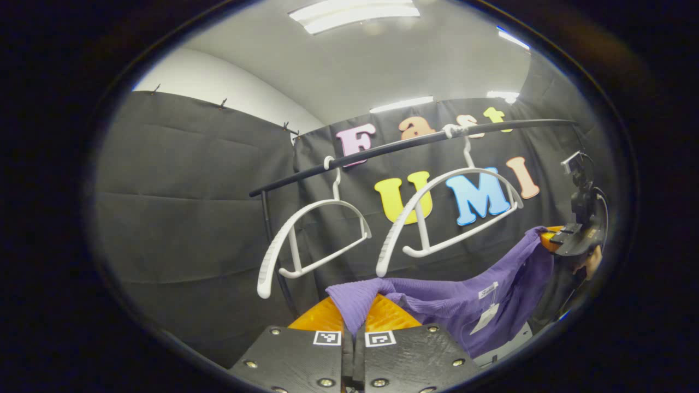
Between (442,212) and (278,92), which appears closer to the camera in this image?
(442,212)

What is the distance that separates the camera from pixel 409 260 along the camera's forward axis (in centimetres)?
83.7

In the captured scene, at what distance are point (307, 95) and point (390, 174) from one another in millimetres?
2191

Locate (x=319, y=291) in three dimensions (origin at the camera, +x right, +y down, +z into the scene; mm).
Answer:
(-196, 688, 978)

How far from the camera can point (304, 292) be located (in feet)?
2.94

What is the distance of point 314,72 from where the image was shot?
171.4 centimetres

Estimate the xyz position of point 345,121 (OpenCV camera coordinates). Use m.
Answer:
(-0.031, -0.683, 1.248)

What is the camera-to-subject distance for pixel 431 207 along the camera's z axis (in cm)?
88.6

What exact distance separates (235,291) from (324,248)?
1.981 ft

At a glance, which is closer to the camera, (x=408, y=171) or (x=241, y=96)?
(x=408, y=171)

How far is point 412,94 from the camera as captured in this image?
2.27 metres

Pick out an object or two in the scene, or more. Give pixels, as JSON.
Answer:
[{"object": "purple garment", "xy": [437, 305]}]

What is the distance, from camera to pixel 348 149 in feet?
3.83

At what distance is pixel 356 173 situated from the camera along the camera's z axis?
109.5 centimetres

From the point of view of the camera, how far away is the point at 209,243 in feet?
1.91

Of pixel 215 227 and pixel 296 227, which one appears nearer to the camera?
pixel 215 227

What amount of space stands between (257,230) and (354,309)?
90.3cm

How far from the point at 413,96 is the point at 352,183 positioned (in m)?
2.46
